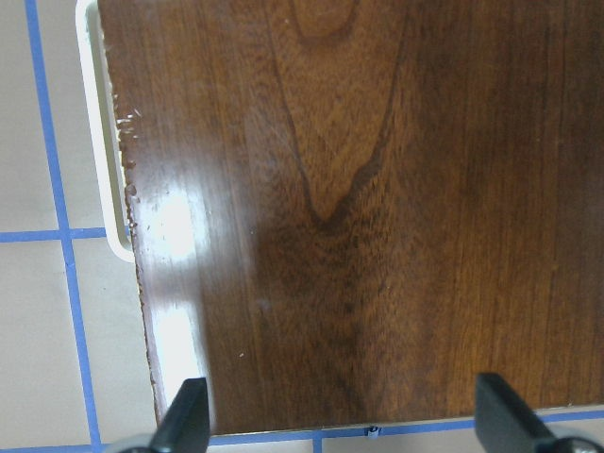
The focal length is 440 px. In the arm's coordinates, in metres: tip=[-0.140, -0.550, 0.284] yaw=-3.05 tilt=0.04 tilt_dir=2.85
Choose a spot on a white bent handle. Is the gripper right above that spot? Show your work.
White bent handle: at (101, 120)
Spot straight below the gripper: (323, 316)
Error right in the image: about -0.131 m
Error up in the image: about 0.111 m
Image right, in the arm's axes = (cos(yaw), sin(yaw)) = (cos(-3.05), sin(-3.05)) = (-0.996, -0.091)
Image up, in the arm's axes = (-sin(yaw), cos(yaw)) = (0.091, -0.996)
Move = error right * image right + error up * image up = -0.131 * (-0.996, -0.091) + 0.111 * (0.091, -0.996) = (0.141, -0.099) m
New position = tip + move = (-0.140, -0.550) + (0.141, -0.099) = (0.001, -0.649) m
Length of the move = sqrt(0.141^2 + (-0.099)^2) = 0.172 m
Lined up (within 0.02 m)? 0.172 >= 0.02, so no
